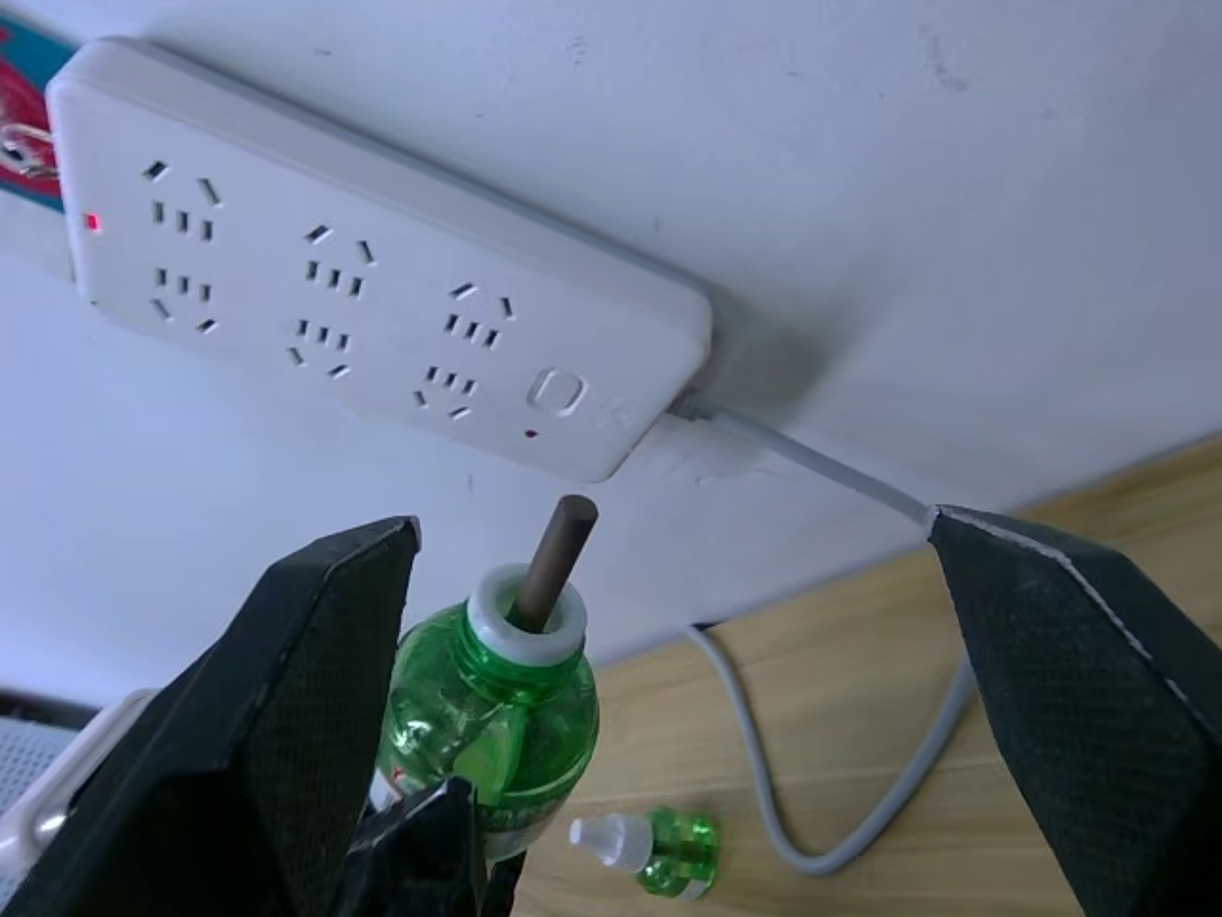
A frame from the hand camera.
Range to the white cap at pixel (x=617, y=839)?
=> 15.6 inches
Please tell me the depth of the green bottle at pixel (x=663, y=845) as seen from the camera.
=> 15.9 inches
